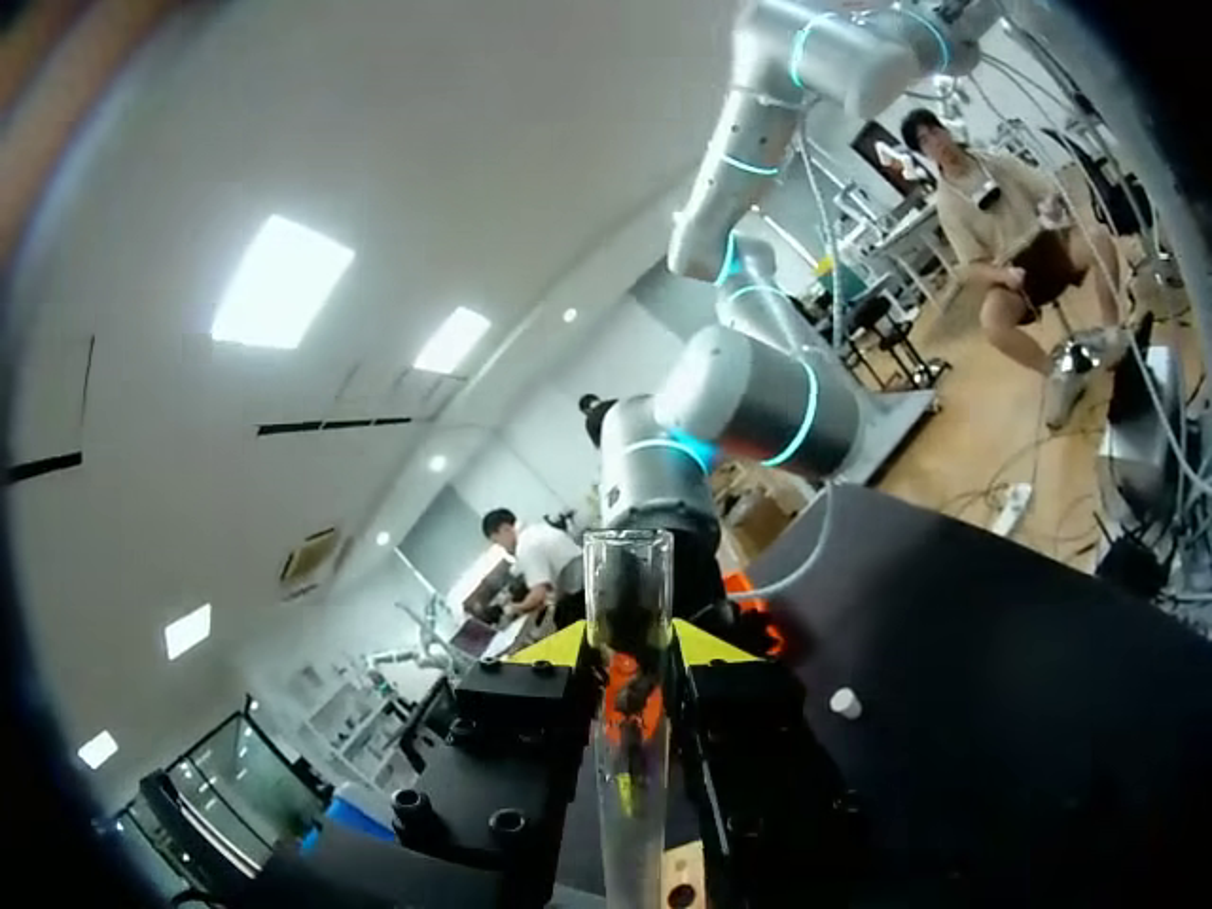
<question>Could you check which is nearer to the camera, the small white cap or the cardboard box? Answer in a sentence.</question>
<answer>Measured from the camera, the closer of the small white cap and the cardboard box is the small white cap.</answer>
